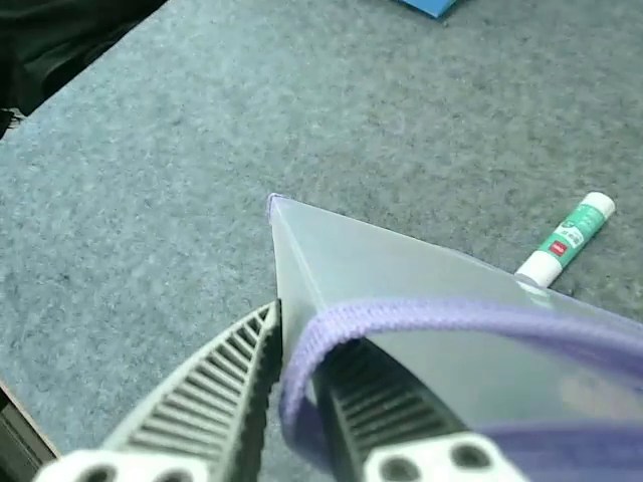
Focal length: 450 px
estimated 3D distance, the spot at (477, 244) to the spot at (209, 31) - 12.6 in
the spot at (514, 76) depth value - 14.6 in
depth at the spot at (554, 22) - 15.4 in
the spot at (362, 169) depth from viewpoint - 13.8 in
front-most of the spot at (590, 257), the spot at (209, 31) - The spot at (590, 257)
